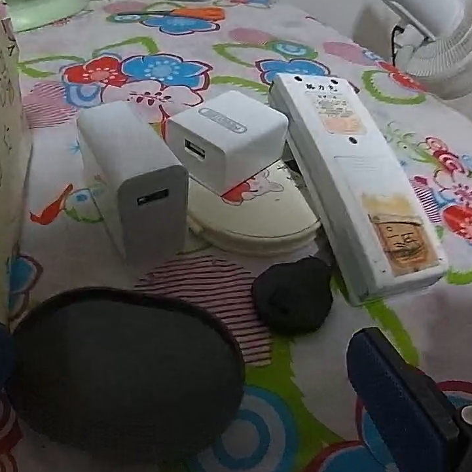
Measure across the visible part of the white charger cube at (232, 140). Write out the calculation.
Actual size ~ 4.3 cm
Endpoints: (207, 100), (254, 176)
Size in pixels = sqrt((254 - 207)**2 + (176 - 100)**2) = 89 px
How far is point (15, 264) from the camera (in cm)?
16.1
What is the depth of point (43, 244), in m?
0.17
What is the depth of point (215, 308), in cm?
14.7
